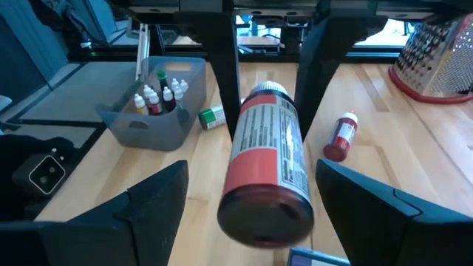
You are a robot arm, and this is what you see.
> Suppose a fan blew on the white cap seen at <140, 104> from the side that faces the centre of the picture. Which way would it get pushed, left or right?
left
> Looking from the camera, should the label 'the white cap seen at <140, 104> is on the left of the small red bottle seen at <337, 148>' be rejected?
no
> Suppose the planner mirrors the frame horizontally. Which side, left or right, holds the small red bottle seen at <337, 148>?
left
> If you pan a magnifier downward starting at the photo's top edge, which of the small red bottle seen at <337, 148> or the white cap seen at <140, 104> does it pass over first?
the white cap
